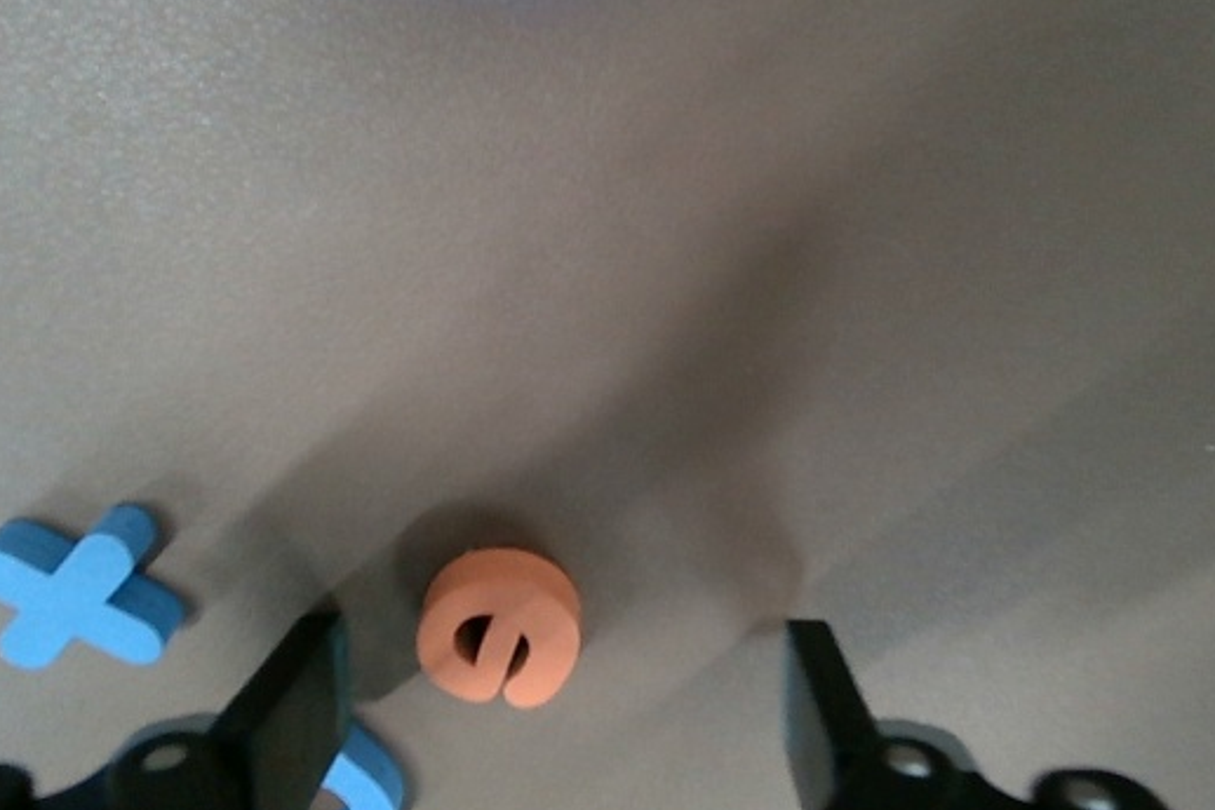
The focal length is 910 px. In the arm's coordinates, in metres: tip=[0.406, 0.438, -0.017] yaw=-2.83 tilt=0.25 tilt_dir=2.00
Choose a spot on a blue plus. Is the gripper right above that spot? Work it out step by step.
Blue plus: pixel (76, 592)
Going straight down, the gripper lands at: (573, 653)
Error right in the picture ~ -0.074 m
Error up in the picture ~ 0.029 m
Picture right, in the arm's axes = (cos(yaw), sin(yaw)) = (cos(-2.83), sin(-2.83)) = (-0.952, -0.307)
Picture up, in the arm's axes = (-sin(yaw), cos(yaw)) = (0.307, -0.952)
Move = error right * picture right + error up * picture up = -0.074 * (-0.952, -0.307) + 0.029 * (0.307, -0.952) = (0.079, -0.005) m
Target = tip + move = (0.406, 0.438) + (0.079, -0.005) = (0.485, 0.433) m
Length of the move = sqrt(0.079**2 + (-0.005)**2) = 0.079 m
Lined up (within 0.02 m)? 0.079 >= 0.02, so no
